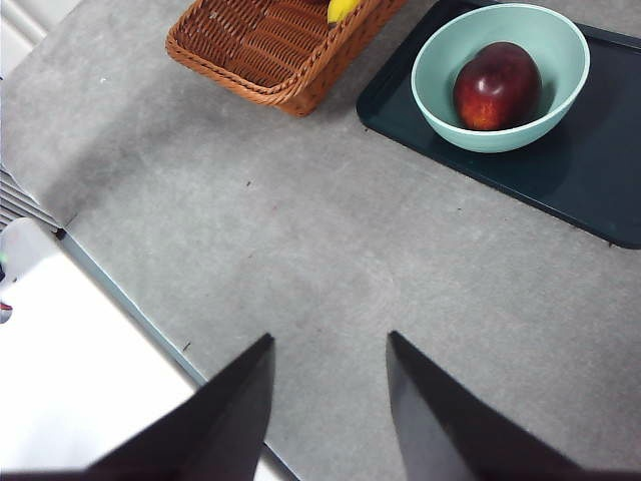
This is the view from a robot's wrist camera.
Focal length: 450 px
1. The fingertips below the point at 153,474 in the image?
No.
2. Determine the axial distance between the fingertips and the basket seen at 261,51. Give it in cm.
The basket seen at 261,51 is 42.8 centimeters ahead.
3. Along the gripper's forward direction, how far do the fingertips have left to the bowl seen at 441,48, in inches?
Something like 11.6 inches.
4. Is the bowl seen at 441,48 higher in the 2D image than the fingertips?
Yes.
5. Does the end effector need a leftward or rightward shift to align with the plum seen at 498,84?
right
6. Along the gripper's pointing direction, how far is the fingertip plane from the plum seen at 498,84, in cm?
Still 23.4 centimeters.
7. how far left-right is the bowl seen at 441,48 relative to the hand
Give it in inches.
Roughly 3.6 inches right for the bowl seen at 441,48.
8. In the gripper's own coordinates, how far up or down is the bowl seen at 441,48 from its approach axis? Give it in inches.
For the arm to point straight at the bowl seen at 441,48, its up/down shift in the tool frame is 3.3 inches up.
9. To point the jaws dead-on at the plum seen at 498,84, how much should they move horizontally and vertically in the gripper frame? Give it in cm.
To center the plum seen at 498,84 on the tool axis, the gripper moves 12.0 centimeters right and 5.8 centimeters up.
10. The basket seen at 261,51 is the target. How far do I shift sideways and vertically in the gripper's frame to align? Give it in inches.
To center the basket seen at 261,51 on the tool axis, the gripper moves 2.8 inches left and 3.3 inches up.
